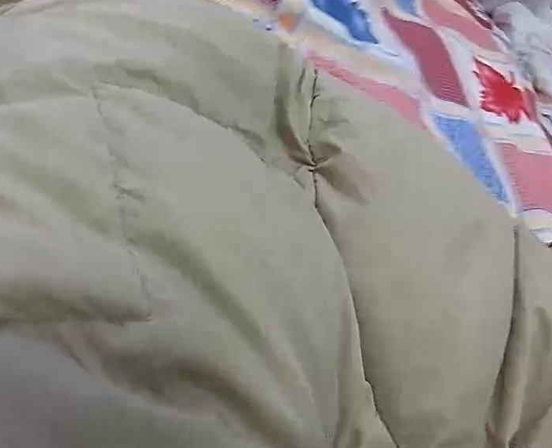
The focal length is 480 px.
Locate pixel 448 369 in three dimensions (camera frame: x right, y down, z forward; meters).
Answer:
(0.045, 0.034, 0.115)

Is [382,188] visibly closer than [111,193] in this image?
No

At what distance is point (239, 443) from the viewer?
77 millimetres

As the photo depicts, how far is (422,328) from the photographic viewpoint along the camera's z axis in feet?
0.382

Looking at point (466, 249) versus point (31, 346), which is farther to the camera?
point (466, 249)

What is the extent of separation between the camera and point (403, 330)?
0.115 m

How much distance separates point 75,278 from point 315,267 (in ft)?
0.179

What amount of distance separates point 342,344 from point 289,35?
0.360m

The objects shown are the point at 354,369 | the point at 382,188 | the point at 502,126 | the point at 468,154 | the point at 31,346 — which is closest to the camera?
the point at 31,346

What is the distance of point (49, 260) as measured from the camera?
7.7cm

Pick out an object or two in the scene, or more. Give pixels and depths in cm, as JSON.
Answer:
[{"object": "puffy jacket", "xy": [103, 291], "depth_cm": 7.8}]

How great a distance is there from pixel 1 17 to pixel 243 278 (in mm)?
105

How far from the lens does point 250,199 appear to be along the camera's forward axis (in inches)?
4.26

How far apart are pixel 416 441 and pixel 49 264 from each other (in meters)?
0.093

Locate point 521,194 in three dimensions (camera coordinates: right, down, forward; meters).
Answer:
(0.293, -0.050, 0.527)

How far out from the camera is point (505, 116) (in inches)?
24.05

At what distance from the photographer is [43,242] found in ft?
0.259

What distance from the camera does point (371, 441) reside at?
0.104 meters
